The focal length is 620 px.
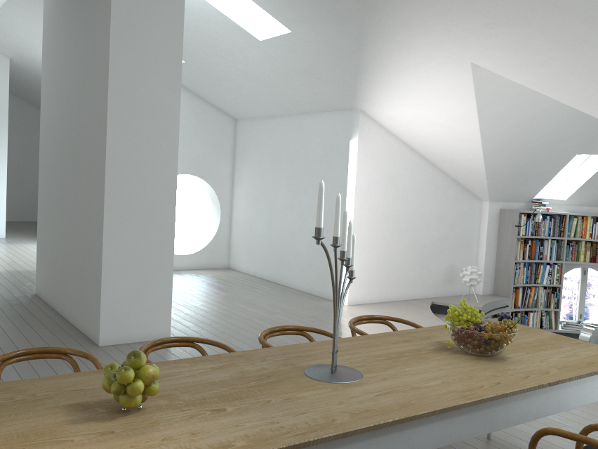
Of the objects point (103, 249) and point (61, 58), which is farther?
point (61, 58)

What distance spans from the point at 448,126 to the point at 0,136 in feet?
32.8

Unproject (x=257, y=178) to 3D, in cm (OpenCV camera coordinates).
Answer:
(-68, -77, 1029)

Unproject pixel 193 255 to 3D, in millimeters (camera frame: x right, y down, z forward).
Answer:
(-1808, 528, 10679)

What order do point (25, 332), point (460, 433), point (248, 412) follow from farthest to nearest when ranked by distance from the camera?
1. point (25, 332)
2. point (460, 433)
3. point (248, 412)

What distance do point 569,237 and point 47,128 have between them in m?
7.84

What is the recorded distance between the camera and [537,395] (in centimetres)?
288

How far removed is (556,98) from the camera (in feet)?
19.4

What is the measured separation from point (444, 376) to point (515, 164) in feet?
20.8

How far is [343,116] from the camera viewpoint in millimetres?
8439

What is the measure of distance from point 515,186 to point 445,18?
15.0ft

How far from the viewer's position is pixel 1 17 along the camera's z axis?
10.7m

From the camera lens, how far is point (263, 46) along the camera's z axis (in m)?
7.49

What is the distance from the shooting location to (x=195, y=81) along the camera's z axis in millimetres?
9811

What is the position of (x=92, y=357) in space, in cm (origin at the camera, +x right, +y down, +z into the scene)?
(-104, 67, 314)

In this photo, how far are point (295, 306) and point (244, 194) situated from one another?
10.3ft

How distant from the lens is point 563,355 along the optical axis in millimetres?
3330

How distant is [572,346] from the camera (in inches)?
140

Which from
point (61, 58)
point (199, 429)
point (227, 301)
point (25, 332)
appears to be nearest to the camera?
point (199, 429)

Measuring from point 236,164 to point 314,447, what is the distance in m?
9.02

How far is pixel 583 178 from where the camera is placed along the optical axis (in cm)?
955

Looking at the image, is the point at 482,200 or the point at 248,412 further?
the point at 482,200
